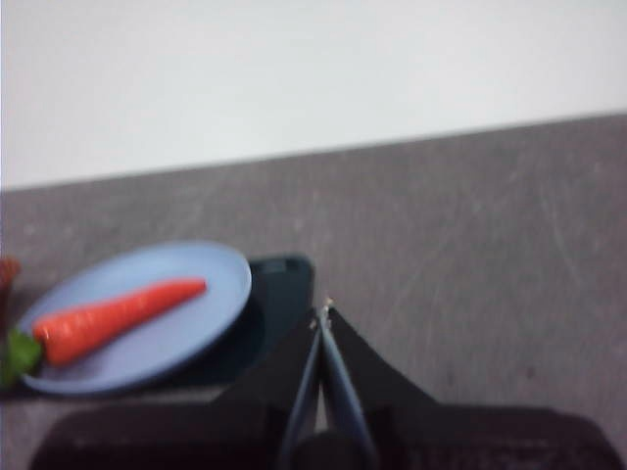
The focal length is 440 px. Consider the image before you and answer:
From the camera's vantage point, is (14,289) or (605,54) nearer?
(14,289)

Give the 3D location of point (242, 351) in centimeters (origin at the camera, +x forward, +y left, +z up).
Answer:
(34.8, 6.2, -9.3)

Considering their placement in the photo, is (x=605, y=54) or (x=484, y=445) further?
(x=605, y=54)

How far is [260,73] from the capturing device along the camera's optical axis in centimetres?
71.3

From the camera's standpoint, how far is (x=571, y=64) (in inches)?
26.68

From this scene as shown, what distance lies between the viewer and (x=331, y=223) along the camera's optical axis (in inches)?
20.46

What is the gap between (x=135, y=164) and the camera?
2.636 feet

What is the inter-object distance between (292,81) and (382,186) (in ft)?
0.841

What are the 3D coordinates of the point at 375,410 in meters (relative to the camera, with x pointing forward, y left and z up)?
(0.070, -0.009, -0.028)

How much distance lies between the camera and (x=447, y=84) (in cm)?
70.4

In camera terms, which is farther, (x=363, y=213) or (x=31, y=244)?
(x=31, y=244)

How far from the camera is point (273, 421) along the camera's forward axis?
63 mm

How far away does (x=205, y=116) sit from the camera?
29.63 inches

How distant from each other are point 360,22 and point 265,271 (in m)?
0.438

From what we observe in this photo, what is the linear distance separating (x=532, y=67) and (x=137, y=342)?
66.9cm

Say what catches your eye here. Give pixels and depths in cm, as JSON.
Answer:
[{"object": "plate", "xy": [220, 266], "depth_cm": 43.4}]

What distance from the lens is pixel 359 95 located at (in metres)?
0.720

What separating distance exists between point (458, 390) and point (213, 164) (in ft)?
1.981
